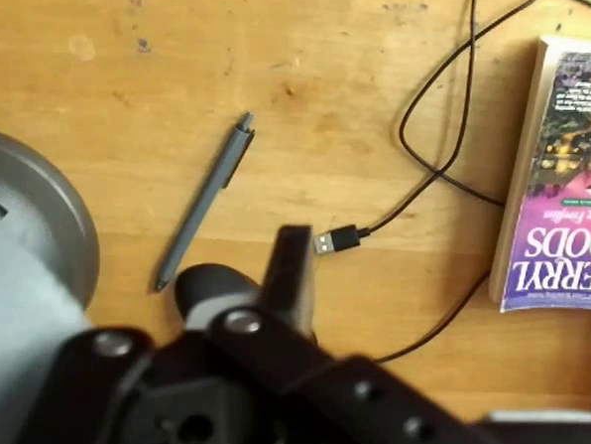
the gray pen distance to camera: 18.2 inches
